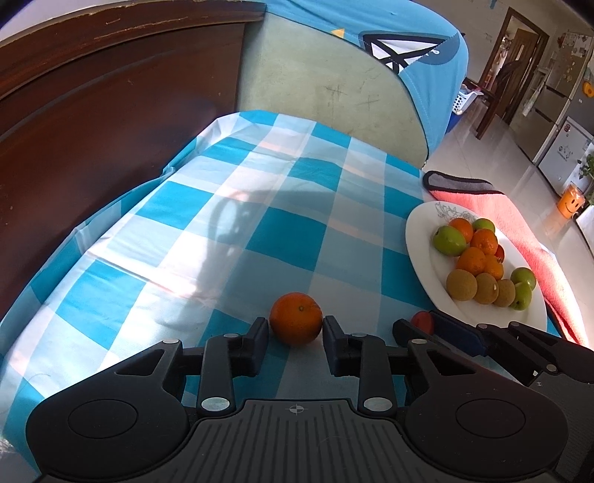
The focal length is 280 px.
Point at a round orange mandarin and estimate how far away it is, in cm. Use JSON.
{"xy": [296, 317], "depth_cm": 14.9}
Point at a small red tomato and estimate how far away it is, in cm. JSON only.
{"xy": [421, 320], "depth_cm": 18.2}
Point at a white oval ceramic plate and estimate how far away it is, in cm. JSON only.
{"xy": [419, 242], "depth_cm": 24.7}
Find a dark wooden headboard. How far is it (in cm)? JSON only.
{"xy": [111, 111], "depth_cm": 15.9}
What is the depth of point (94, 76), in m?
0.121
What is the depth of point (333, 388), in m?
0.160
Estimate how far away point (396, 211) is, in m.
0.294
